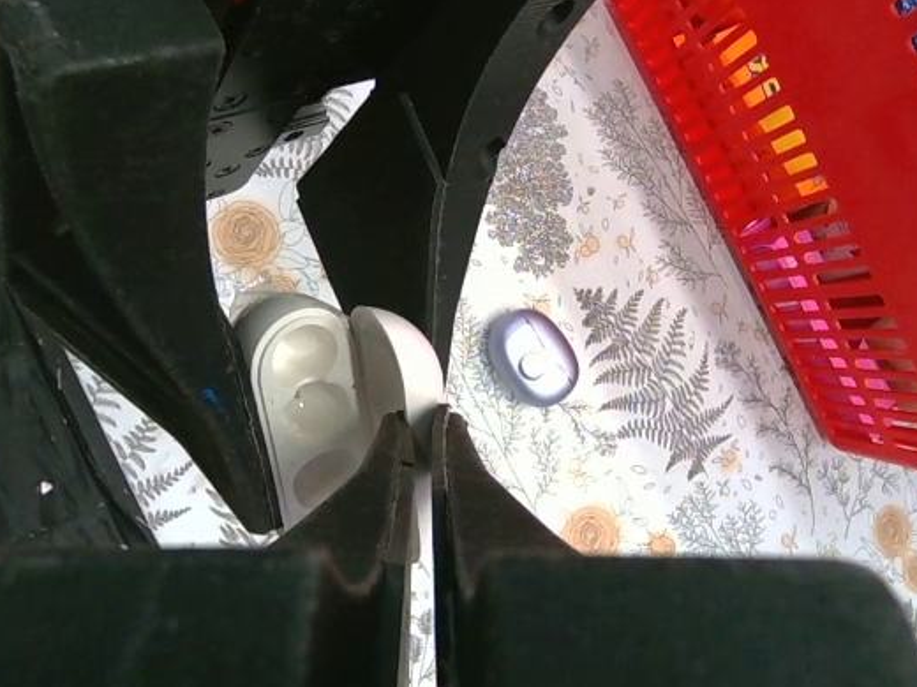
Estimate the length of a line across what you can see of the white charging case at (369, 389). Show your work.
True span ≈ 3.9 cm
Edges: (261, 416), (441, 372)
Apparent span = √((441 − 261)² + (416 − 372)²) = 185 px
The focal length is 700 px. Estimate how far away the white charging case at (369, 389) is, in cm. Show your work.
Distance = focal length × true span / apparent span = 700 × 3.9 / 185 = 14.8 cm
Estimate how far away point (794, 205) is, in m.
0.43
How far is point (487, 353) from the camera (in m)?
0.44
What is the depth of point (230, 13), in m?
0.10
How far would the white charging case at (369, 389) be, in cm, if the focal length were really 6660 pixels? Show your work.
Distance = focal length × true span / apparent span = 6660 × 3.9 / 185 = 140.4 cm
